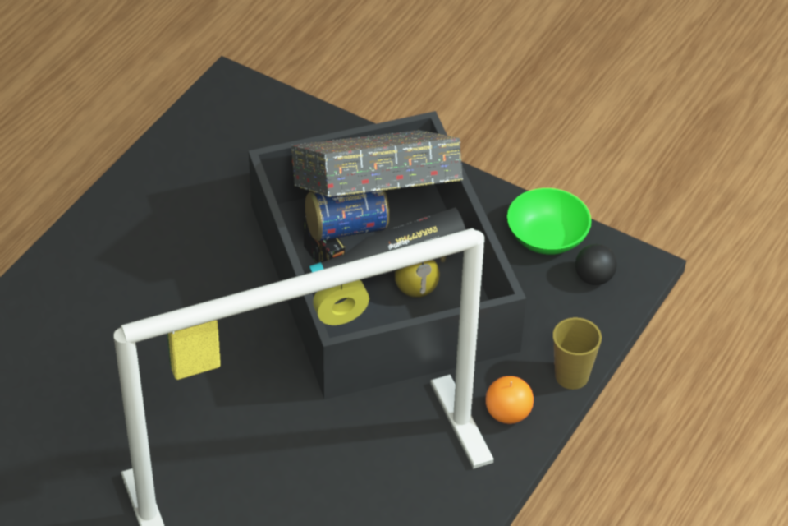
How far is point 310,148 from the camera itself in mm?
2877

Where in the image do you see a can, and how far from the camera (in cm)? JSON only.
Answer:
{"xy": [346, 214], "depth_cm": 288.1}

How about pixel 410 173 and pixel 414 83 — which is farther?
pixel 414 83

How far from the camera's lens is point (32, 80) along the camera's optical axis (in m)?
4.525

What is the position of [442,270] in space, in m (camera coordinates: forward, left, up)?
(2.973, -0.073, -0.012)

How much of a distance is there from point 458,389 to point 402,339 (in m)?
0.114

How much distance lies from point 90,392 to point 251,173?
1.402 feet

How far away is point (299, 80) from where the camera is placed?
454.1cm

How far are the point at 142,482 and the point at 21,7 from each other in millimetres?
2357

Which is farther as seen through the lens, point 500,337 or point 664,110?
point 664,110

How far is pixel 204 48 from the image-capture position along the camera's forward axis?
4606mm

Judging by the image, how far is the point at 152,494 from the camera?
2616 millimetres

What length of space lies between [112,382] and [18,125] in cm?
173.1

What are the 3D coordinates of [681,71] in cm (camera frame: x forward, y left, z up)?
(458.2, -67.2, 44.6)

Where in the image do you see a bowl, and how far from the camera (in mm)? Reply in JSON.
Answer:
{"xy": [549, 220], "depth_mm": 3044}

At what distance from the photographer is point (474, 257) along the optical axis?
8.217 ft

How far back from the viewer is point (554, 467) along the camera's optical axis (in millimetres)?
3822

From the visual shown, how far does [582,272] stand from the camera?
2931 millimetres
